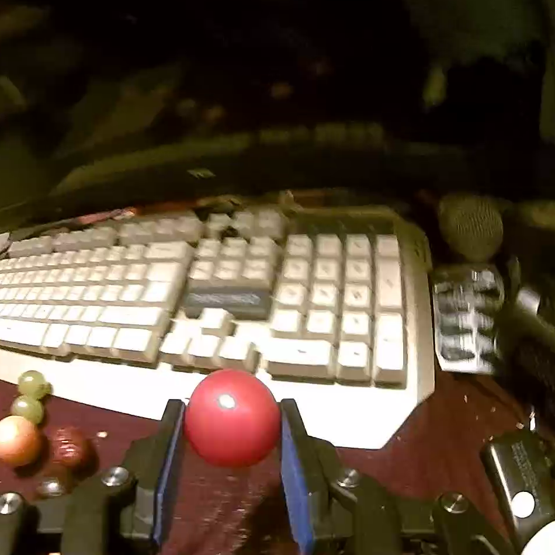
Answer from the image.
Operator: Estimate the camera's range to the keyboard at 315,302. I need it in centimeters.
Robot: Roughly 19.5 cm from the viewpoint.
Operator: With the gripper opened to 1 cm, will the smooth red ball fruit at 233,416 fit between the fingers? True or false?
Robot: false
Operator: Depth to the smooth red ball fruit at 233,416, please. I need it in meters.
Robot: Roughly 0.103 m.
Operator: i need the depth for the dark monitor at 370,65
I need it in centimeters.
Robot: Its depth is about 16.2 cm.
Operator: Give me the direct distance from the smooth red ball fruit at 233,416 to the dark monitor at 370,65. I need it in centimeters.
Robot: Roughly 20.6 cm in a straight line.
